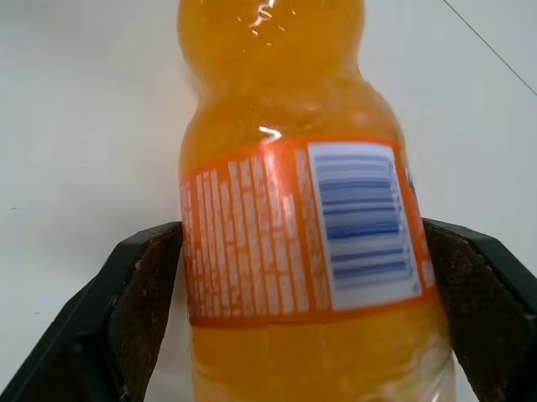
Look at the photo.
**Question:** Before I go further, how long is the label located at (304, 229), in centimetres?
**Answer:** About 5.7 centimetres.

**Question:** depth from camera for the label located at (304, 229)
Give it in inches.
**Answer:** About 2.7 inches.

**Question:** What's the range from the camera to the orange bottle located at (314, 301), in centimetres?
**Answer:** About 6.7 centimetres.

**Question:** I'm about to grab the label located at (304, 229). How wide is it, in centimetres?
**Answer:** About 3.9 centimetres.

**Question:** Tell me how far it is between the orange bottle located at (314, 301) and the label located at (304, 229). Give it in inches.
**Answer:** About 0.6 inches.

